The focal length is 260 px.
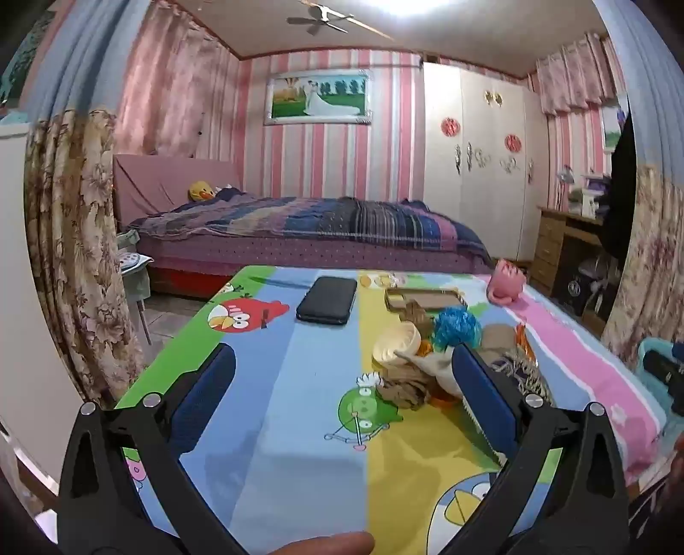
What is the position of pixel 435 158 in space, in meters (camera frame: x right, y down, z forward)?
(0.927, -1.131, 2.343)

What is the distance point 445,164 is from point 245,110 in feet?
8.47

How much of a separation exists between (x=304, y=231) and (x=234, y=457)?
45.15 inches

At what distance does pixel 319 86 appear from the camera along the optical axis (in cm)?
270.6

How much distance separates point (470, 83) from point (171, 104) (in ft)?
9.70

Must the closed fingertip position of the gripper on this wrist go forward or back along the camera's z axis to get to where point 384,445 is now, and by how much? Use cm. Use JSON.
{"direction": "forward", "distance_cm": 6.2}

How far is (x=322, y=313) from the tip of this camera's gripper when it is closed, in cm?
27.4

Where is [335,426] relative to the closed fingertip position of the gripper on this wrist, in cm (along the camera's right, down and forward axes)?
(-0.6, 10.8, 8.4)

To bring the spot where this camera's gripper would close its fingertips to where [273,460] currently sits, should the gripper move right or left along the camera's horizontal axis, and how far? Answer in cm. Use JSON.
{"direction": "left", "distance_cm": 5.6}

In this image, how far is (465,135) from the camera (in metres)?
2.24

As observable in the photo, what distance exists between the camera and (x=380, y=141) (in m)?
2.89

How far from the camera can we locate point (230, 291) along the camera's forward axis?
19.14 inches

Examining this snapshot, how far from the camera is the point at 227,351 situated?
0.10 m

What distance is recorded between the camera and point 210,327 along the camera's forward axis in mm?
358

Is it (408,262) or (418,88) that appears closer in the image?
(408,262)

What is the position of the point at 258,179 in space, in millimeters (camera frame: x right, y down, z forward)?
(-1068, -1182, 3141)

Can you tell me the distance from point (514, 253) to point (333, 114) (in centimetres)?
269.0

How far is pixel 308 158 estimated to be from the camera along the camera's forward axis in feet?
9.92

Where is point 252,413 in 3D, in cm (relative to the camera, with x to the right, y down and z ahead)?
(-8.7, 13.8, 21.9)

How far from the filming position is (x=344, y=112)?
2.80 m

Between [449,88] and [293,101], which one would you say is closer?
[449,88]

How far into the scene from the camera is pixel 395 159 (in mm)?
2951

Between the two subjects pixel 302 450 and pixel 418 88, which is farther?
pixel 418 88

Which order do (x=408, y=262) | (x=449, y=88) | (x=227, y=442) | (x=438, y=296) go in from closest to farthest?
(x=227, y=442), (x=438, y=296), (x=408, y=262), (x=449, y=88)

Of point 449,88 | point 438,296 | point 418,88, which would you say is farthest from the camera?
point 418,88

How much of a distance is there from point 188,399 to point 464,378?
104 millimetres

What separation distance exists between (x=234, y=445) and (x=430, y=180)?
2656 mm
